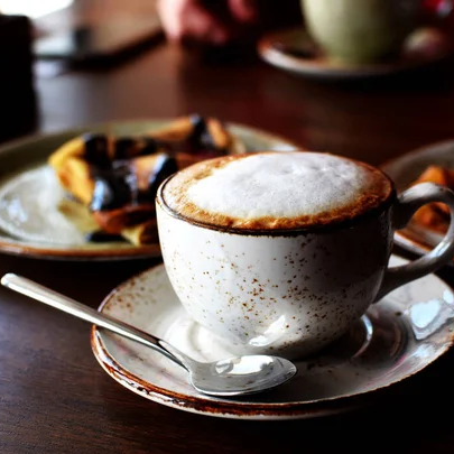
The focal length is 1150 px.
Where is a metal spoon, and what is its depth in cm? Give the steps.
Pixel: (198, 372)
Edges: (1, 283), (281, 383)
Apparent size = √((281 - 1)² + (383 - 283)²) = 297 px
Actual size ≈ 12.2 cm
Depth = focal length × actual size / apparent size = 1150 × 12.2 / 297 = 47.2 cm
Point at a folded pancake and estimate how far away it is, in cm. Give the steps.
Pixel: (136, 173)
Edges: (71, 197), (228, 130)
Apparent size = √((228 - 71)² + (197 - 130)²) = 171 px
Actual size ≈ 9.9 cm
Depth = focal length × actual size / apparent size = 1150 × 9.9 / 171 = 66.6 cm
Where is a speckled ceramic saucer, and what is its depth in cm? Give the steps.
Pixel: (316, 378)
Edges: (98, 354), (451, 344)
Apparent size = √((451 - 98)² + (354 - 344)²) = 353 px
Actual size ≈ 15.0 cm
Depth = focal length × actual size / apparent size = 1150 × 15.0 / 353 = 48.9 cm
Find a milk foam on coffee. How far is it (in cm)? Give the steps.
Pixel: (277, 190)
Edges: (163, 194), (391, 187)
Apparent size = √((391 - 163)² + (194 - 187)²) = 228 px
Actual size ≈ 9.5 cm
Depth = focal length × actual size / apparent size = 1150 × 9.5 / 228 = 47.9 cm
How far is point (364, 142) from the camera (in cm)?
80.6
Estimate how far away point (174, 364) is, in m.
0.482
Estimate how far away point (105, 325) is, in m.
0.483
